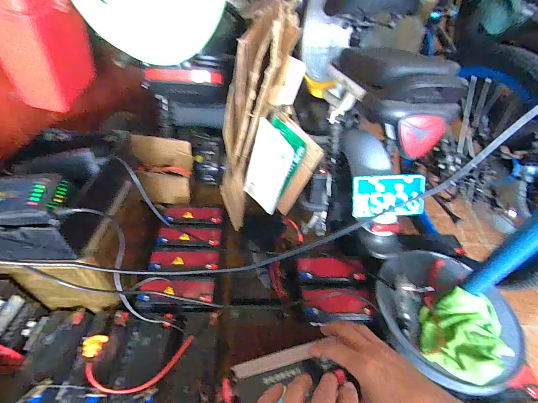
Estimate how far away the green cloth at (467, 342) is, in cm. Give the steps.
Endpoints: (441, 299), (490, 382)
Actual span ≈ 18.7 cm
Apparent span = √((490 - 441)² + (382 - 299)²) = 96 px
Focal length ≈ 270 px
Depth = focal length × actual span / apparent span = 270 × 18.7 / 96 = 52.6 cm
